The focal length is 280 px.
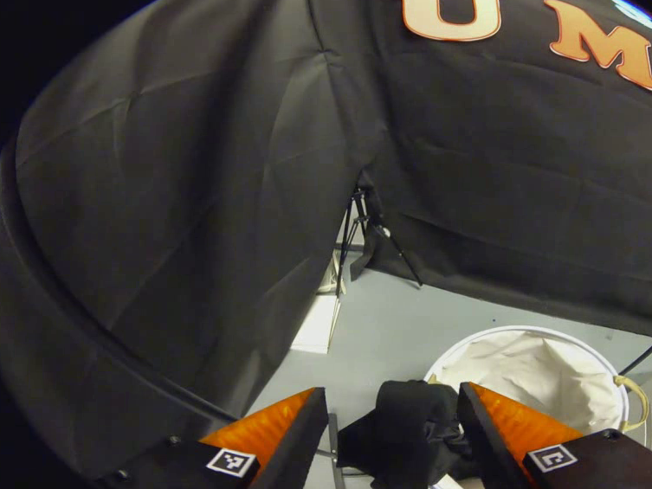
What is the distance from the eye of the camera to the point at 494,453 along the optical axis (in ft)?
0.196

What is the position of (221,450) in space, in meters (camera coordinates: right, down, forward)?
(-0.047, 0.084, 0.072)

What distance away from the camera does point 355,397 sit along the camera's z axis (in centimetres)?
61.2

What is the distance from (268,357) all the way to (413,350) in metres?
0.430

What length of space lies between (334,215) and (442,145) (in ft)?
1.293

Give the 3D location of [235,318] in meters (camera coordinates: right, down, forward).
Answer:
(-0.264, 0.226, 0.726)

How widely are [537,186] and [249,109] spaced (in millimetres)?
807

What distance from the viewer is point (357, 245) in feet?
2.851

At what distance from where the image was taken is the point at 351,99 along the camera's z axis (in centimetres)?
77.0

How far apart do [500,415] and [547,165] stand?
2.502ft

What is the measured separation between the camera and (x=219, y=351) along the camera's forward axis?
0.681 m

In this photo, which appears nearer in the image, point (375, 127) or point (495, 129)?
point (495, 129)

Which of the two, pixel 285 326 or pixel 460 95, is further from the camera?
pixel 285 326

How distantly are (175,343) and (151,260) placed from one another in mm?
228

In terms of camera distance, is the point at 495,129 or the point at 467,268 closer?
the point at 495,129

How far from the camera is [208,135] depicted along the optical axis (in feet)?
1.827

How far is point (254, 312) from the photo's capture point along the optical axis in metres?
0.785

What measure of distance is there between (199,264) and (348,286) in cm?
46.3

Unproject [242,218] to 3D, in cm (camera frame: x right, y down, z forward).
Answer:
(-22.5, -8.1, 72.0)

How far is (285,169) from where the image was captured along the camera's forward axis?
77.3cm

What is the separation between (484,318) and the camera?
27.36 inches
